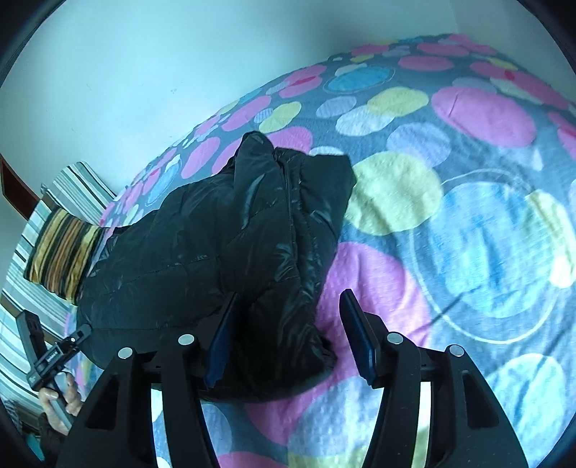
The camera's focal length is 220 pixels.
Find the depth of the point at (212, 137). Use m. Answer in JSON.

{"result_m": 0.530}

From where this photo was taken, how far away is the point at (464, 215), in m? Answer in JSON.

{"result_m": 0.131}

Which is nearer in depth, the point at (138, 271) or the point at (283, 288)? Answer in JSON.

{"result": "point at (283, 288)"}

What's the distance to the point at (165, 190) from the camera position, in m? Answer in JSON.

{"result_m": 0.512}

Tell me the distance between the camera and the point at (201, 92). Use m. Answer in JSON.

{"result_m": 0.649}

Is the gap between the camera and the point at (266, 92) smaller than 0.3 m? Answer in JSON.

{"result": false}

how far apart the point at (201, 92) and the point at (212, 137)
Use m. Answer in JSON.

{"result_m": 0.329}

